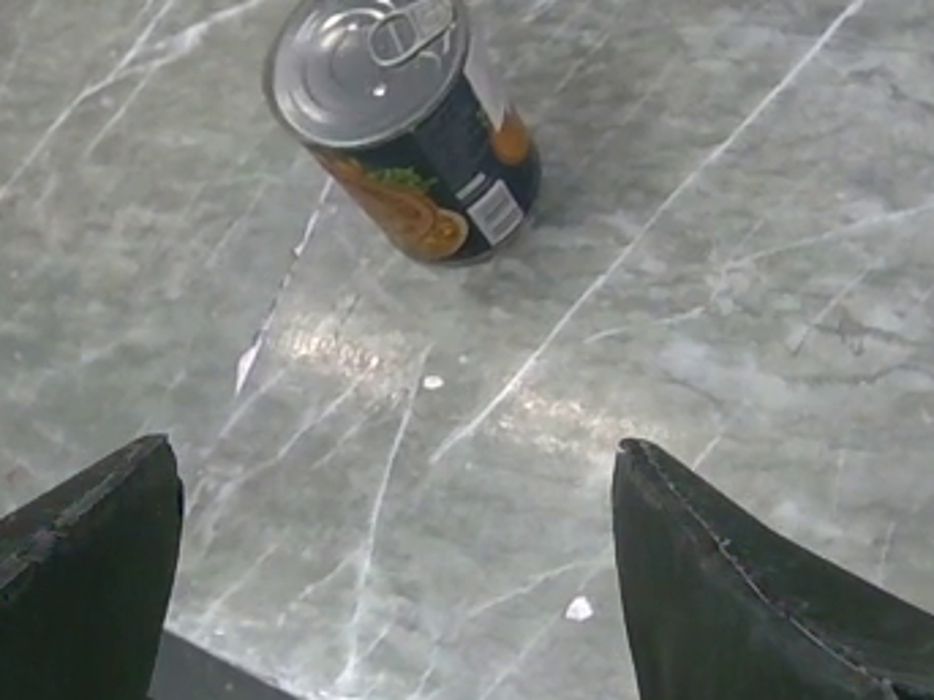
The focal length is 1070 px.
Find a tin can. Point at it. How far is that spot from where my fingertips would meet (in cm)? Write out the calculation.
Where the fingertips would meet: pixel (390, 467), depth ≈ 14.9 cm
Tin can: pixel (382, 83), depth ≈ 35.7 cm
Forward = object depth - fingertip depth = 35.7 - 14.9 = 20.8 cm
Right of the fingertips ≈ -1.0 cm
Down from the fingertips ≈ -10.2 cm
Total distance = √(forward² + right² + down²) = √(20.8² + (-1.0)² + (-10.2)²) = 23.2 cm
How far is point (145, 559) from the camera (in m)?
0.133
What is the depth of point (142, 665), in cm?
13.2
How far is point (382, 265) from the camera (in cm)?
46.0
